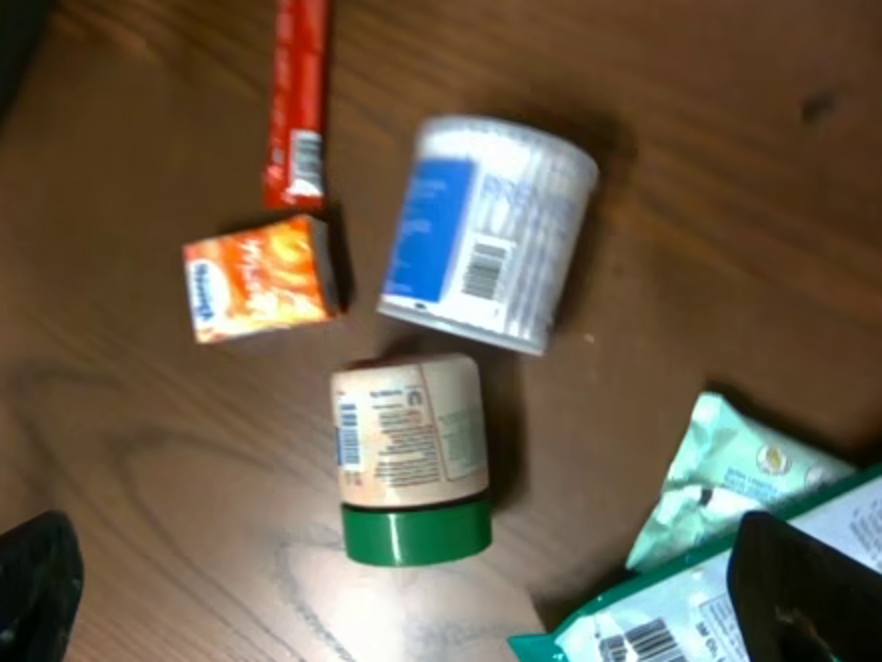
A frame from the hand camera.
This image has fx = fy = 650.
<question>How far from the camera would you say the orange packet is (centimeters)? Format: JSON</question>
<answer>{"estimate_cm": 32}</answer>
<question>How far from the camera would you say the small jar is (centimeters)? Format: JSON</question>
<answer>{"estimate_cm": 26}</answer>
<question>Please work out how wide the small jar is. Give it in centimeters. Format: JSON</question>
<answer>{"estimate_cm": 6}</answer>
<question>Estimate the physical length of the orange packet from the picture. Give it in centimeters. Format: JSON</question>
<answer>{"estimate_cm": 7}</answer>
